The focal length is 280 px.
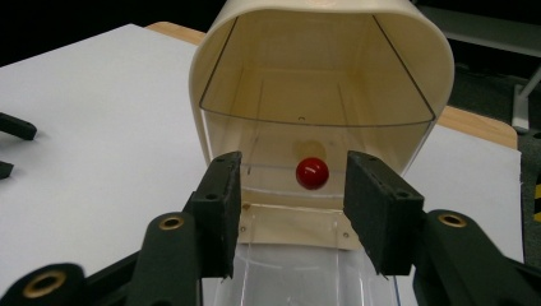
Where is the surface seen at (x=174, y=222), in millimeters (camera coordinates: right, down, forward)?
(-24, 17, 69)

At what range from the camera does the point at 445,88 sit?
14.1 cm

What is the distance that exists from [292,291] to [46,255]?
226mm

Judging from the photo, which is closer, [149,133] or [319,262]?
[319,262]

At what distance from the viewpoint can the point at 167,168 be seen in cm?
32.9

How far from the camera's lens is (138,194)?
30.2cm

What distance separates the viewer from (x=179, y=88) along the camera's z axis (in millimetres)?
452

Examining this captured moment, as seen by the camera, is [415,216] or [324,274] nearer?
[415,216]

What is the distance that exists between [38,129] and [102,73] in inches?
6.11

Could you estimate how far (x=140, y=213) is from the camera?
285 mm

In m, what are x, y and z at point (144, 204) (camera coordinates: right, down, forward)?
(-0.133, 0.055, 0.293)

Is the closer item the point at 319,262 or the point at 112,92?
the point at 319,262

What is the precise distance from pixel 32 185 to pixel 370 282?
1.207 feet

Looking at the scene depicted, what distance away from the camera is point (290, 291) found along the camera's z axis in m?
0.234

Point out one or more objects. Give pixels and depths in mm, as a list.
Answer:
- red knob (311, 172): 135 mm

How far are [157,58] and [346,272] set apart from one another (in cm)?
49.2

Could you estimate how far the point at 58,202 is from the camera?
29.3 centimetres

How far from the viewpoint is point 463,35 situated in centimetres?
159.3
